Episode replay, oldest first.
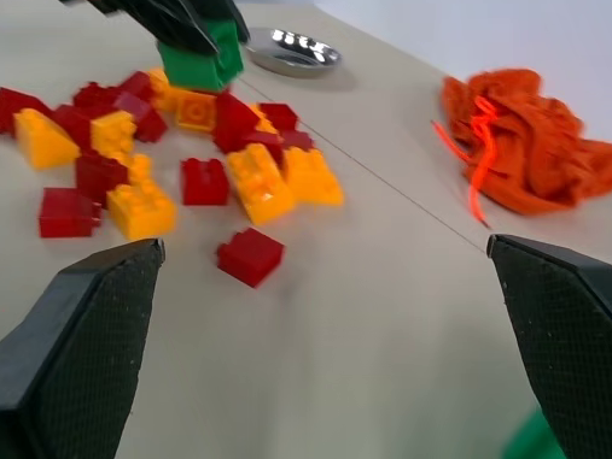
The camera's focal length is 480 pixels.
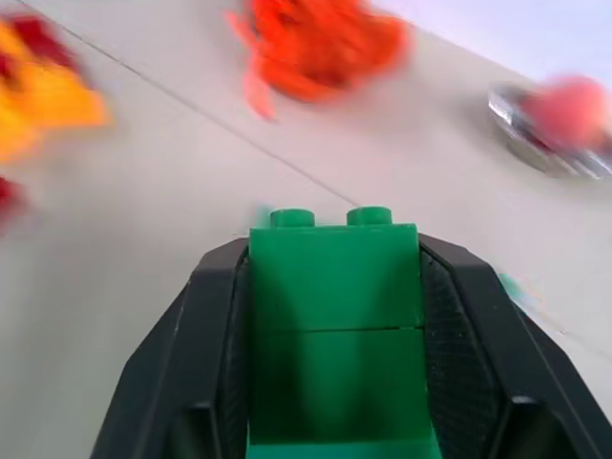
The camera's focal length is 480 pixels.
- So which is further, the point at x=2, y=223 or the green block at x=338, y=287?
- the point at x=2, y=223
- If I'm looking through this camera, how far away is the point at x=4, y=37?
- approximately 35.7 centimeters
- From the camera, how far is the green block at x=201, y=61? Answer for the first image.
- approximately 27.3 centimeters
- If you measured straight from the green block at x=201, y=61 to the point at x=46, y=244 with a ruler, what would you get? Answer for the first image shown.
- approximately 13.8 centimeters
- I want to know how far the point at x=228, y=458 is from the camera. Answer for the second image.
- approximately 6.3 centimeters
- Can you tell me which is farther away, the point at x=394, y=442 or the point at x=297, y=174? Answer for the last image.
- the point at x=297, y=174
